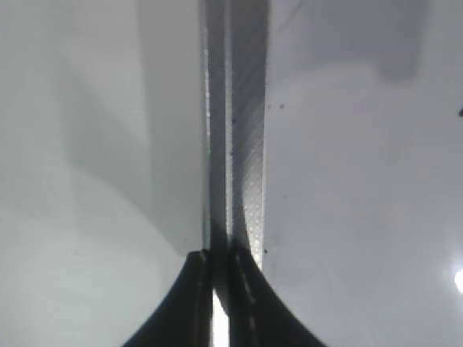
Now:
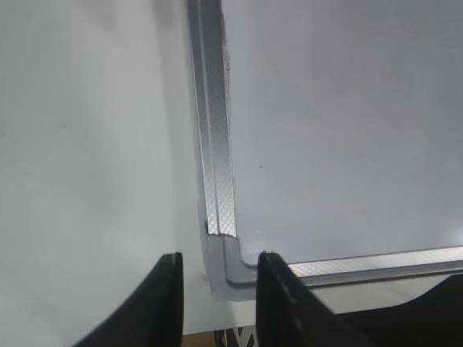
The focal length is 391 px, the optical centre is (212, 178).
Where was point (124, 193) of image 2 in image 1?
out of view
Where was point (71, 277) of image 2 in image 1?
out of view
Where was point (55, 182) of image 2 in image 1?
out of view
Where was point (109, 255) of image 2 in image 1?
out of view
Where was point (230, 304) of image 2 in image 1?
out of view
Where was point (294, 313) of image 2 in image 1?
on the gripper
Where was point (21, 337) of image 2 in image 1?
out of view
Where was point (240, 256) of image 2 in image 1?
out of view
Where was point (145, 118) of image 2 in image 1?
out of view
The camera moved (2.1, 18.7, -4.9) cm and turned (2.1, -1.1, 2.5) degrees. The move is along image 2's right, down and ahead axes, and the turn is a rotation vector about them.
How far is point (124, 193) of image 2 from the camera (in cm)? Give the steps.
In image 1: out of view, so can't triangulate
Depth ≈ 27.9 cm
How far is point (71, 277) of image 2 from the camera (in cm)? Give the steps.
In image 1: out of view, so can't triangulate
Depth ≈ 29.9 cm
